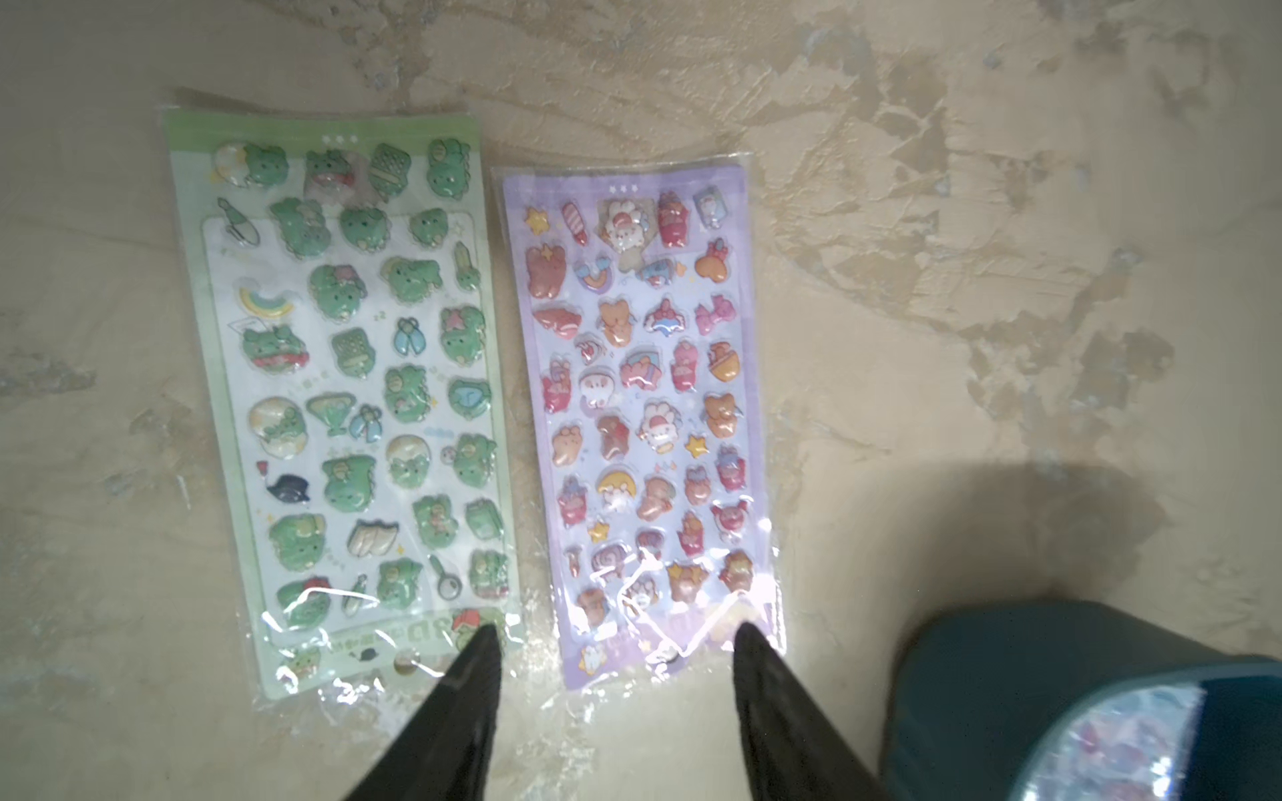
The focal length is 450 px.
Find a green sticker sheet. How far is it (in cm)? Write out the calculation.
Position in the image: (331, 215)
Edge pixels: (319, 119), (408, 672)
Span in pixels = √((408 - 319)² + (672 - 119)²) = 560 px
True span ≈ 19.3 cm
Distance = focal length × true span / span in pixels = 450 × 19.3 / 560 = 15.5 cm
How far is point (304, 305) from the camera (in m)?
0.155
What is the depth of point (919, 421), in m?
0.205
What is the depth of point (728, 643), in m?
0.203
